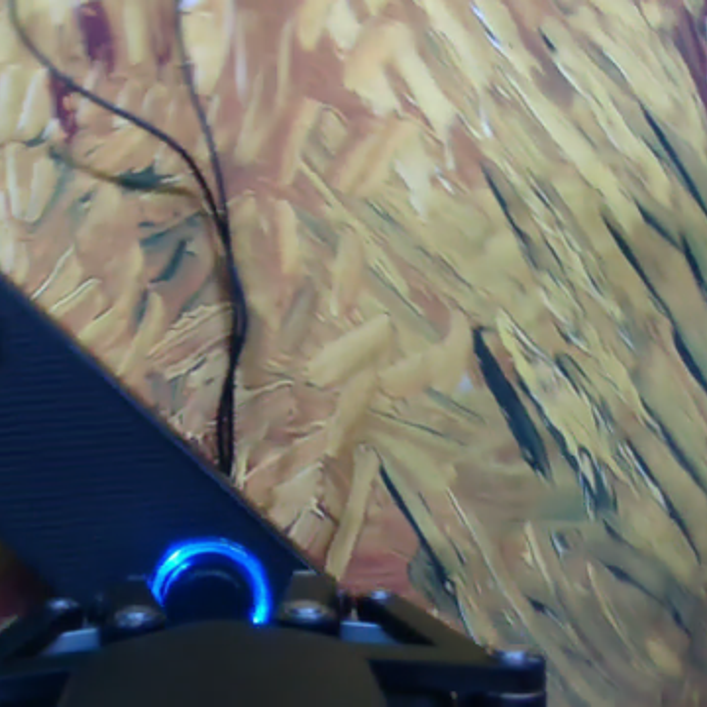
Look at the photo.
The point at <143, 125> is 0 millimeters above the table.
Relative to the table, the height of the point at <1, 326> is 58 millimeters.
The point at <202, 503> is 57 millimeters above the table.
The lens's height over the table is 326 millimeters.
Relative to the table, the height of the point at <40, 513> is 56 millimeters.
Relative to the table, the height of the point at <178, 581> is 59 millimeters.
